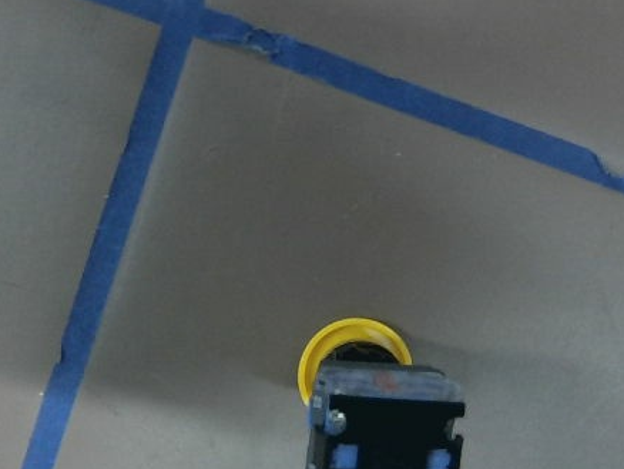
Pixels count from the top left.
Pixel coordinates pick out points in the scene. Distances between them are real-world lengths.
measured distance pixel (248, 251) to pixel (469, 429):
0.099 metres
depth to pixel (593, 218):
0.226 metres
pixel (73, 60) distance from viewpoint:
0.212 metres
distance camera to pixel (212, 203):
0.217 metres
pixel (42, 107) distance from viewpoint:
0.212 metres
